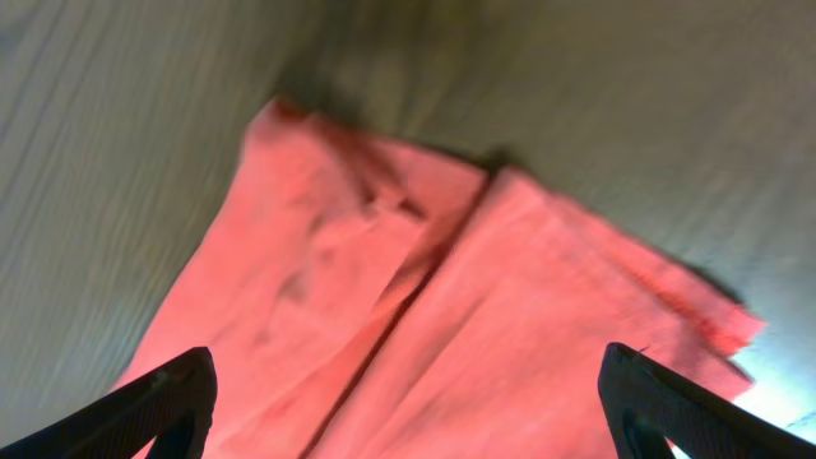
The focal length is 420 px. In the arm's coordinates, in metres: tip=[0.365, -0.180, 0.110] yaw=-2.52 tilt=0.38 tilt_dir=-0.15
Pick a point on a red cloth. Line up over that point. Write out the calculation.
Red cloth: at (349, 209)
Going straight down, the gripper lands at: (467, 266)
Gap right in the picture: about -0.048 m
Gap up in the picture: about 0.028 m
Picture right, in the arm's axes = (cos(yaw), sin(yaw)) = (cos(-2.52), sin(-2.52)) = (-0.813, -0.582)
Picture up, in the arm's axes = (-sin(yaw), cos(yaw)) = (0.582, -0.813)
Move = gap right * picture right + gap up * picture up = -0.048 * (-0.813, -0.582) + 0.028 * (0.582, -0.813) = (0.055, 0.005) m
New position = tip + move = (0.365, -0.180) + (0.055, 0.005) = (0.420, -0.175) m
Distance to move = sqrt(0.055^2 + 0.005^2) = 0.055 m
Lined up already (within 0.02 m)? 0.055 >= 0.02, so no
